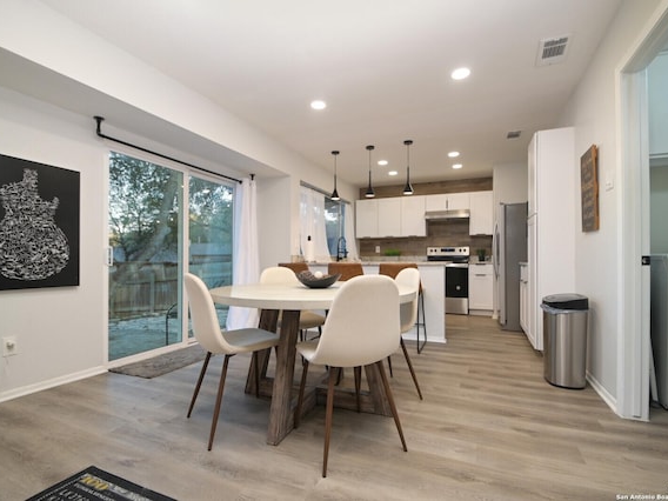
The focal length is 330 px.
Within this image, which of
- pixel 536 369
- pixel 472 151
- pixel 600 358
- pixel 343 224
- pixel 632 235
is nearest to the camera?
pixel 632 235

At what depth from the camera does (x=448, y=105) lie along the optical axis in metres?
3.36

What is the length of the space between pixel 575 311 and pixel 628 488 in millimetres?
1324

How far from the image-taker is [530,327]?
3460 mm

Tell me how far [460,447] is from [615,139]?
2.03 m

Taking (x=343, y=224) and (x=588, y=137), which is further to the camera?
(x=343, y=224)

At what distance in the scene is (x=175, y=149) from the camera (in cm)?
362

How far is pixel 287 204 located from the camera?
4741mm

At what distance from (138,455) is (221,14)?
2.59 metres

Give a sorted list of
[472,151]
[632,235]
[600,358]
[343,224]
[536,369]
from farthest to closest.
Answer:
[343,224]
[472,151]
[536,369]
[600,358]
[632,235]

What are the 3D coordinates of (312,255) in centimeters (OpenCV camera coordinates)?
(-34, 8, 528)

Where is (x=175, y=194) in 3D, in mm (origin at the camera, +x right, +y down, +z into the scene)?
(-1781, -631, 3806)

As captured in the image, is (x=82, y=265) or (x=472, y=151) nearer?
(x=82, y=265)

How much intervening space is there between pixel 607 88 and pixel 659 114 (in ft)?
1.30

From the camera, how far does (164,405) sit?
224 centimetres

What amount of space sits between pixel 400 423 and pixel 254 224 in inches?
135

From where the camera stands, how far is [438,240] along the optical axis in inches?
260

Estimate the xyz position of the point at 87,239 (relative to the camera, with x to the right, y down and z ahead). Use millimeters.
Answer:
(-2075, -94, 2862)

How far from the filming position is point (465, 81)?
2929 mm

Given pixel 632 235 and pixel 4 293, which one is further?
pixel 4 293

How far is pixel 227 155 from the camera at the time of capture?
12.5ft

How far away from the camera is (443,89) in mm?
3058

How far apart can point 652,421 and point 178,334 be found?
4087 mm
